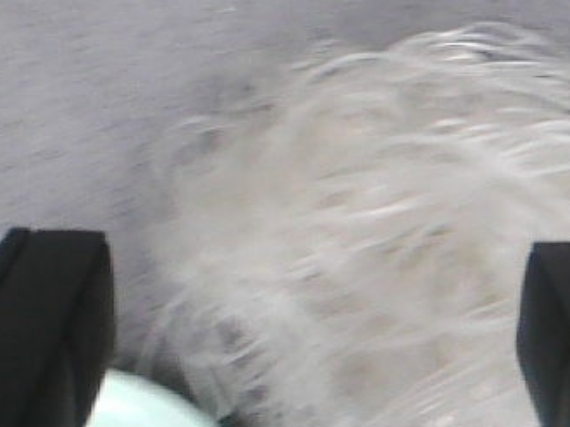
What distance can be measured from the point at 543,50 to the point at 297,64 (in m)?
0.110

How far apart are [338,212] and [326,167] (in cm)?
1.9

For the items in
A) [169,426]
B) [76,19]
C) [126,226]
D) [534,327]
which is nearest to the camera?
[534,327]

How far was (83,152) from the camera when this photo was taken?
14.45 inches

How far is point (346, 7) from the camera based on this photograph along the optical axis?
37.7cm

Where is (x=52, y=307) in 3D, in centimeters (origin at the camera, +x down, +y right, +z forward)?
(1.0, -2.5, 9.4)

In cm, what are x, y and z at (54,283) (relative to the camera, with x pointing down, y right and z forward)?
(0.8, -2.6, 9.8)

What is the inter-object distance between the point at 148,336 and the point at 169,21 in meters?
0.140

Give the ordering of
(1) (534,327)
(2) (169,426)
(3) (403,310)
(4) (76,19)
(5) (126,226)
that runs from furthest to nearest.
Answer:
(4) (76,19) > (5) (126,226) > (2) (169,426) > (3) (403,310) > (1) (534,327)

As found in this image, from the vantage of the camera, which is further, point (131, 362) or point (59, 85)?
point (59, 85)

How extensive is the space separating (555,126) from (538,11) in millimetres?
80

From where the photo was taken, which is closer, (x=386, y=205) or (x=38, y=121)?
(x=386, y=205)

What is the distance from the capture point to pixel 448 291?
1.004 ft

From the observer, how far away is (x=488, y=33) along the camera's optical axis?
37.1cm

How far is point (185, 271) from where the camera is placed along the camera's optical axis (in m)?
0.350

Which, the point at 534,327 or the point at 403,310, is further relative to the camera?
the point at 403,310

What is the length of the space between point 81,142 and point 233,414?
13.1 cm

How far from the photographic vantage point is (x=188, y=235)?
0.351 metres

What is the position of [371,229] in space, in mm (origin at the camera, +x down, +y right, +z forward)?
(6, 32, 313)

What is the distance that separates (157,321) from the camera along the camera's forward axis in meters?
0.344

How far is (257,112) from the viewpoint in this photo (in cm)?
36.0

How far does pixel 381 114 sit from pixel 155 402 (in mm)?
135

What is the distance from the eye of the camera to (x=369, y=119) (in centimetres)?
32.5
